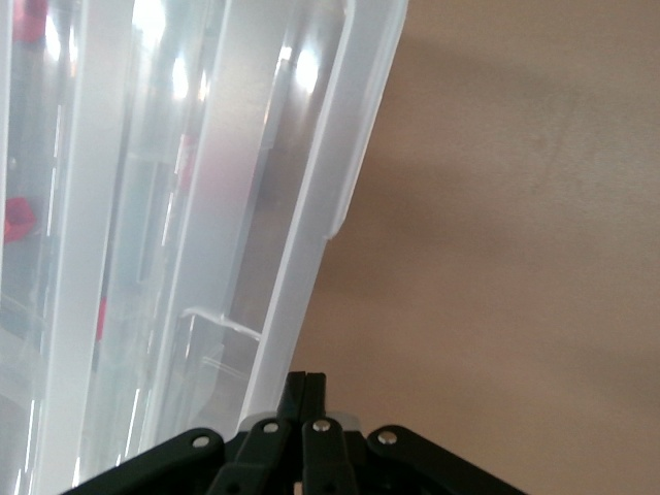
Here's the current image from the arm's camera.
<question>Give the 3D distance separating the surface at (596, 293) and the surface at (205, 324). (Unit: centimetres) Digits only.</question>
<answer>26.5</answer>
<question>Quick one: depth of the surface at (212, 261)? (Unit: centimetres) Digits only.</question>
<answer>22.6</answer>
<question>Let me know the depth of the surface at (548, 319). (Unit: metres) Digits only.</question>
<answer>0.291</answer>
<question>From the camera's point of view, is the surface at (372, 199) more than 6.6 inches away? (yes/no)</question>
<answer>Yes</answer>
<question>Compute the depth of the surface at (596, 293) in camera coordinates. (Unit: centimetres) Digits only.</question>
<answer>27.9</answer>
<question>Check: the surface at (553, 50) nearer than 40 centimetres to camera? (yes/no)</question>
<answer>Yes</answer>
